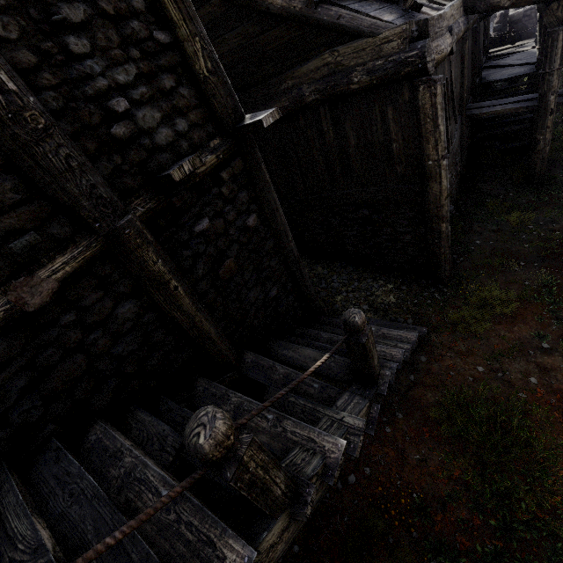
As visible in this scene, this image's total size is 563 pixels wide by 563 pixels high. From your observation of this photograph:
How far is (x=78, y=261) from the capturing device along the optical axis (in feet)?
8.95

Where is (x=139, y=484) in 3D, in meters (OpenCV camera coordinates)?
(-1.15, 1.64, 2.28)

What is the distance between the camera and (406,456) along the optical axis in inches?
192

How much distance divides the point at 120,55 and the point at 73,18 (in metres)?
0.43

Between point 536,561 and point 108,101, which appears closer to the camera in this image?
point 108,101

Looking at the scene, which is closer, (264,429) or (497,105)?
(264,429)

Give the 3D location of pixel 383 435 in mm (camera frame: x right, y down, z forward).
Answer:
(1900, 2846, 5219)

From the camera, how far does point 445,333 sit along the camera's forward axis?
20.8ft

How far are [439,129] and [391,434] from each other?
589 centimetres

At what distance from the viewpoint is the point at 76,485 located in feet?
7.22

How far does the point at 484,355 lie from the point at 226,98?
6591mm

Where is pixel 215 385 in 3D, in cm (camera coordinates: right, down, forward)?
(-88, 140, 377)

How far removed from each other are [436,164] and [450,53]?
3.14 metres

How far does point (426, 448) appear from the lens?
4926 mm

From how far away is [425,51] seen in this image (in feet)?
16.2

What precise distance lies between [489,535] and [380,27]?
834cm

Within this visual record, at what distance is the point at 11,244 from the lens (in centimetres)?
238

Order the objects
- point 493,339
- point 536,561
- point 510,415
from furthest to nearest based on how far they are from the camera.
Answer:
1. point 493,339
2. point 510,415
3. point 536,561

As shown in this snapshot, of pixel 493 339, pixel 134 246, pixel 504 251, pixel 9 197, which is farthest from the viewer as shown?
pixel 504 251

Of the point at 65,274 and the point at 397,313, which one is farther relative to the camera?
the point at 397,313

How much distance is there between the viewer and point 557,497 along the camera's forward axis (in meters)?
3.99

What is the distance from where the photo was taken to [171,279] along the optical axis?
11.3 feet

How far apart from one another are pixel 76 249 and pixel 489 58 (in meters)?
20.7
